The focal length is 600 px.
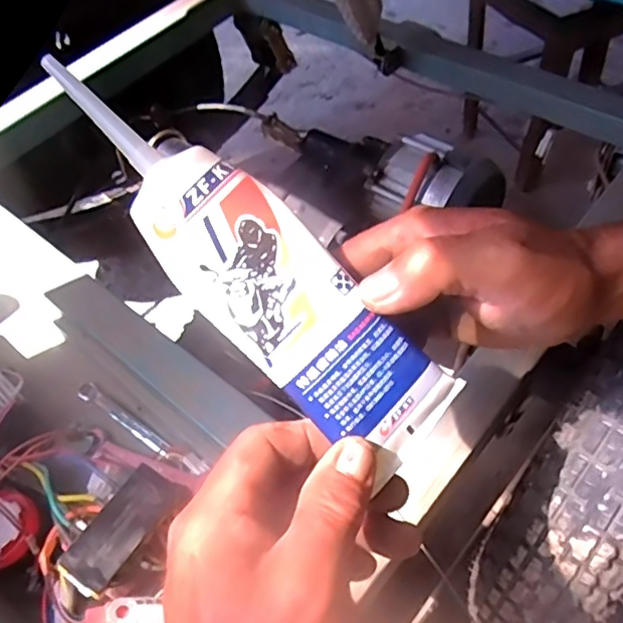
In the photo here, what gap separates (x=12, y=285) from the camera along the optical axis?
24.19 inches

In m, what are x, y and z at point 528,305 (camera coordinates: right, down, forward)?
(0.086, -0.002, 0.239)

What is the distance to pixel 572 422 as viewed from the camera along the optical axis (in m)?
0.344

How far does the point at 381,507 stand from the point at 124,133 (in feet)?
0.624

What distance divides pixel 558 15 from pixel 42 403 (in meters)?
0.879

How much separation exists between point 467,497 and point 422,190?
0.365 metres

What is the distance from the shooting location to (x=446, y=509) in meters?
0.726

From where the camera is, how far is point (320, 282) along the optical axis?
0.246 meters

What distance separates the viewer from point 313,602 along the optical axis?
19.4 centimetres

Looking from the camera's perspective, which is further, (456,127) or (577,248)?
(456,127)

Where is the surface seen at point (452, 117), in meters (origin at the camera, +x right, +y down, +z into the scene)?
(0.272, -0.374, 1.164)

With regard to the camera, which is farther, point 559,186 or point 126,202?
point 559,186

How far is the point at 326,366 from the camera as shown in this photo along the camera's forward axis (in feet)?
0.798

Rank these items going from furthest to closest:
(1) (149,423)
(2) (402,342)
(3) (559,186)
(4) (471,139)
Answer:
1. (4) (471,139)
2. (3) (559,186)
3. (1) (149,423)
4. (2) (402,342)

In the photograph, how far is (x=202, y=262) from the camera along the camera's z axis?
0.242 m

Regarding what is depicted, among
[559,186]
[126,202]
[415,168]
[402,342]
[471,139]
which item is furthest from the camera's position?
[471,139]

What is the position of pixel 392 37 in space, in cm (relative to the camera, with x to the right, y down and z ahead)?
(9.5, -32.1, 70.9)

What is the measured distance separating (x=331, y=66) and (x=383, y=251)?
3.880 feet

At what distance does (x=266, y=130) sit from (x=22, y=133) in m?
0.314

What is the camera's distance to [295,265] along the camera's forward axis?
24.5 cm

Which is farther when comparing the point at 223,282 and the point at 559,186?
the point at 559,186

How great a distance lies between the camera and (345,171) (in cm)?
68.8

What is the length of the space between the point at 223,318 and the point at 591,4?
0.860m
